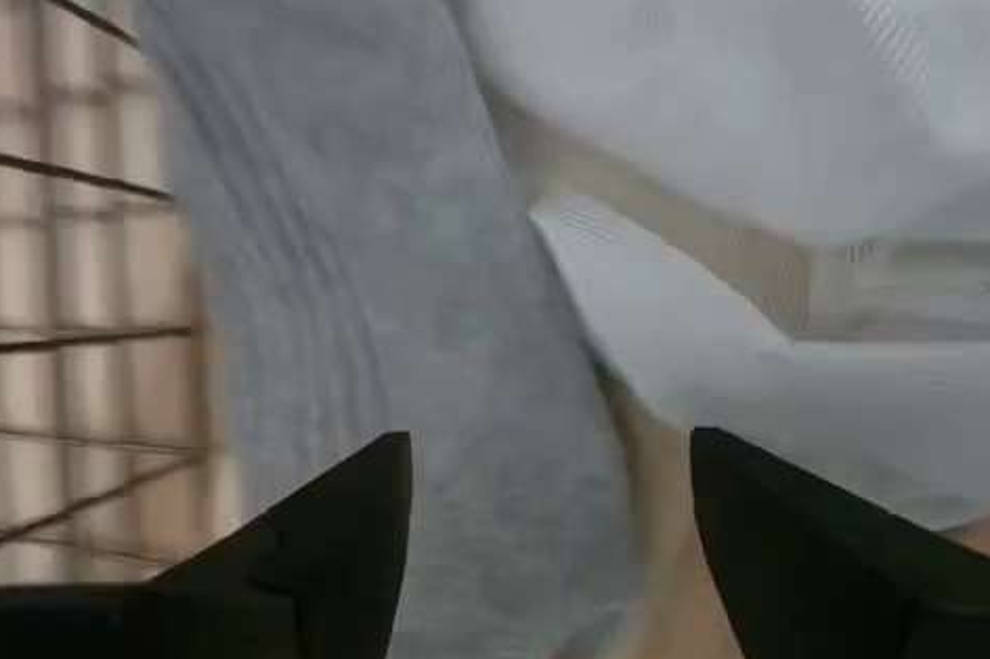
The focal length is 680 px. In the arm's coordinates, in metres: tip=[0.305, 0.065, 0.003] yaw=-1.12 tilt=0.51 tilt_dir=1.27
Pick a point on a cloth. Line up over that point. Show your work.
Cloth: pixel (397, 324)
Where the gripper would land: (589, 447)
Offset right in the picture ~ -0.040 m
Offset up in the picture ~ 0.023 m
Picture right, in the arm's axes = (cos(yaw), sin(yaw)) = (cos(-1.12), sin(-1.12)) = (0.436, -0.900)
Picture up, in the arm's axes = (-sin(yaw), cos(yaw)) = (0.900, 0.436)
Move = offset right * picture right + offset up * picture up = -0.040 * (0.436, -0.900) + 0.023 * (0.900, 0.436) = (0.003, 0.046) m
Goal = tip + move = (0.305, 0.065) + (0.003, 0.046) = (0.308, 0.111) m
Distance to move = sqrt(0.003**2 + 0.046**2) = 0.046 m
Lined up before the move (within 0.02 m)? 0.046 >= 0.02, so no
